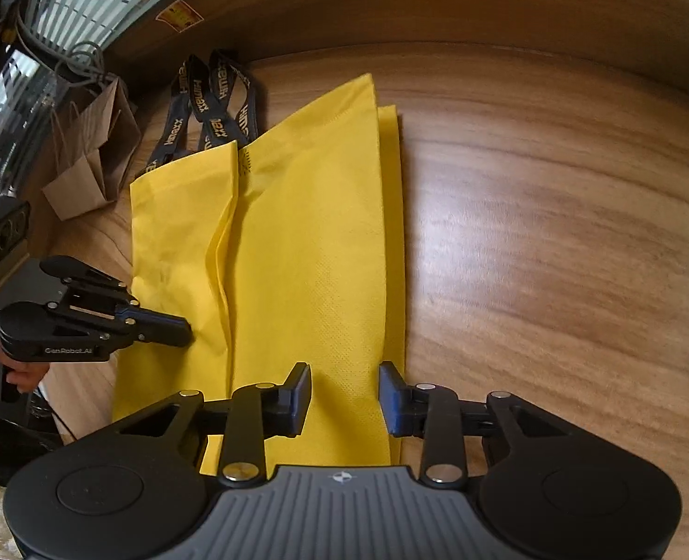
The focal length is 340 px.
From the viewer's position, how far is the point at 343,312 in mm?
168

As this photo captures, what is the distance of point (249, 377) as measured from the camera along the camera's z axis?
20.6cm

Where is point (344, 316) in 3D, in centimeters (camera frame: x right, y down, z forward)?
(0.0, 1.7, 16.7)

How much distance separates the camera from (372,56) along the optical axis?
0.844 ft

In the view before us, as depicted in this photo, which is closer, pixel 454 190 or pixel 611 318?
pixel 611 318

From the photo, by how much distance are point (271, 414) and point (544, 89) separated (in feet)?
0.805

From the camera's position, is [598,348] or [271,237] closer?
[598,348]

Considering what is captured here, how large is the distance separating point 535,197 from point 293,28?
0.268 m

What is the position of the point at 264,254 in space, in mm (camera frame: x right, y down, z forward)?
(-51, -16, 218)

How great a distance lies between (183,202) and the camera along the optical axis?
253mm

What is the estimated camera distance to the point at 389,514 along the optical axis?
0.045 m

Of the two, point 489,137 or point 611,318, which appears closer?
point 611,318

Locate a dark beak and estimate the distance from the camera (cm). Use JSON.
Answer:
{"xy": [185, 333], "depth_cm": 23.1}

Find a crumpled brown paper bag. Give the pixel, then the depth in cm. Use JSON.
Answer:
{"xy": [92, 159], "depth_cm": 36.6}

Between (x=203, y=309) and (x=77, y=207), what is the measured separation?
432mm

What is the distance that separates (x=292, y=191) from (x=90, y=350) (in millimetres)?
163

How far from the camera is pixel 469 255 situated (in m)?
0.184

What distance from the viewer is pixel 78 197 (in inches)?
16.77

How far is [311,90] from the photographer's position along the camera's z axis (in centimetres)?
28.5
